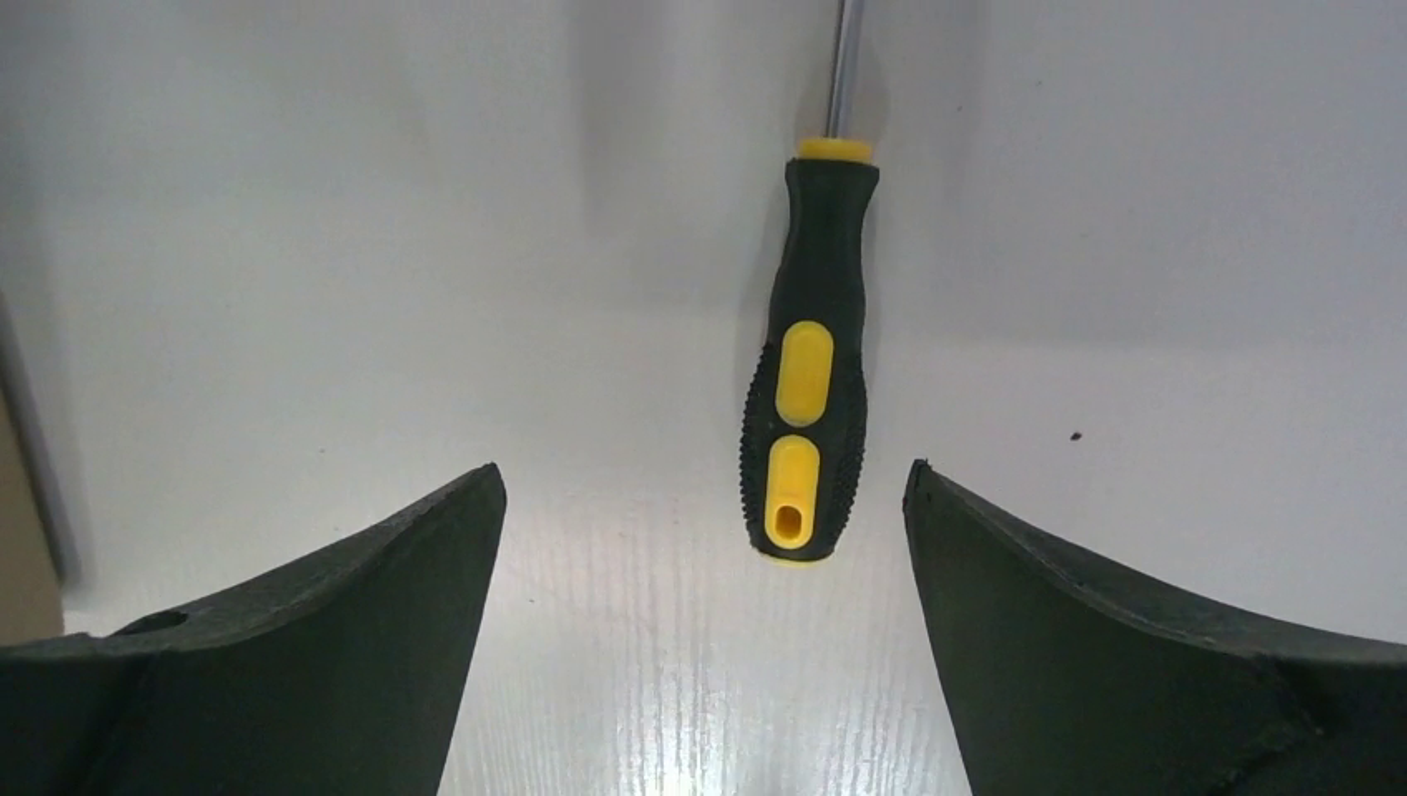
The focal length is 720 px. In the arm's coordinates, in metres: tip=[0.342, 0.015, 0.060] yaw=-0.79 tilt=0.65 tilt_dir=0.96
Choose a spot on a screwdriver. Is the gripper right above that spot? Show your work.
Screwdriver: at (803, 413)
Spot straight below the gripper: (727, 416)
Gap right in the image ≈ 0.020 m
Gap up in the image ≈ 0.009 m
Image right, in the arm's axes = (cos(yaw), sin(yaw)) = (cos(-0.79), sin(-0.79)) = (0.704, -0.710)
Image up, in the arm's axes = (-sin(yaw), cos(yaw)) = (0.710, 0.704)
Move = gap right * image right + gap up * image up = 0.020 * (0.704, -0.710) + 0.009 * (0.710, 0.704) = (0.020, -0.008) m
Target = tip + move = (0.342, 0.015) + (0.020, -0.008) = (0.362, 0.007) m
Distance to move = sqrt(0.020^2 + (-0.008)^2) = 0.022 m
Lined up (within 0.02 m)? 0.022 >= 0.02, so no
